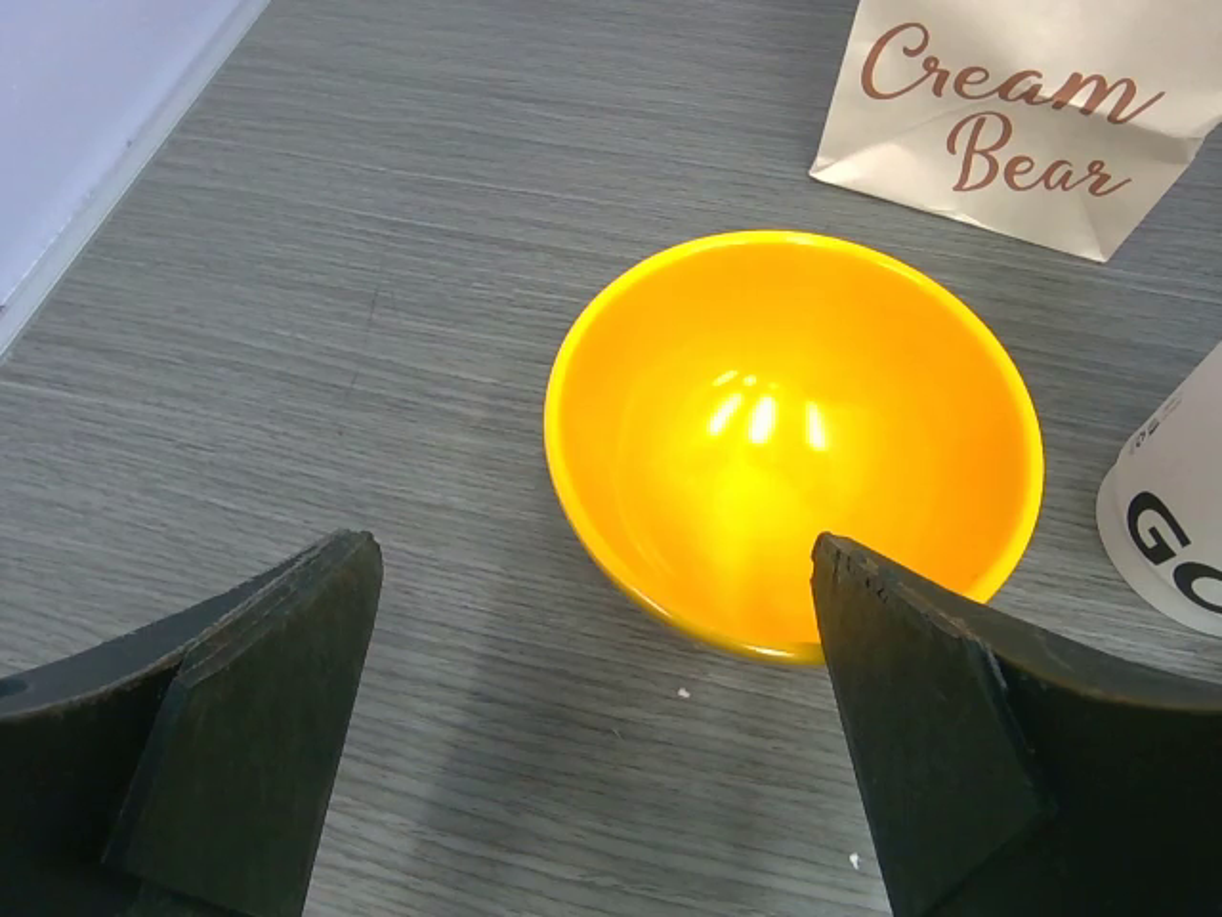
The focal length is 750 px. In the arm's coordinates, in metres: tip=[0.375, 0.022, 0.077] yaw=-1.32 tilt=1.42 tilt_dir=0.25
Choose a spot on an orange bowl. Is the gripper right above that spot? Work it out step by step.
Orange bowl: at (760, 392)
Going straight down, the gripper lands at: (596, 559)
Gap right in the picture ≈ 0.044 m
Gap up in the picture ≈ 0.064 m
Picture right, in the arm's axes = (cos(yaw), sin(yaw)) = (cos(-1.32), sin(-1.32)) = (0.248, -0.969)
Picture up, in the arm's axes = (-sin(yaw), cos(yaw)) = (0.969, 0.248)
Move = gap right · picture right + gap up · picture up = 0.044 · (0.248, -0.969) + 0.064 · (0.969, 0.248) = (0.073, -0.027) m
Goal = tip + move = (0.375, 0.022) + (0.073, -0.027) = (0.448, -0.005) m
Distance to move = √(0.073² + (-0.027)²) = 0.078 m
Lined up (within 0.02 m)? 0.078 ≥ 0.02, so no
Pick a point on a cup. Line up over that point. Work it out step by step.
Cup: at (1159, 495)
Going straight down, the gripper lands at: (596, 559)
Gap right in the picture ≈ 0.141 m
Gap up in the picture ≈ 0.027 m
Picture right, in the arm's axes = (cos(yaw), sin(yaw)) = (cos(-1.32), sin(-1.32)) = (0.248, -0.969)
Picture up, in the arm's axes = (-sin(yaw), cos(yaw)) = (0.969, 0.248)
Move = gap right · picture right + gap up · picture up = 0.141 · (0.248, -0.969) + 0.027 · (0.969, 0.248) = (0.061, -0.130) m
Goal = tip + move = (0.375, 0.022) + (0.061, -0.130) = (0.436, -0.108) m
Distance to move = √(0.061² + (-0.130)²) = 0.144 m
Already lined up (within 0.02 m)? 0.144 ≥ 0.02, so no
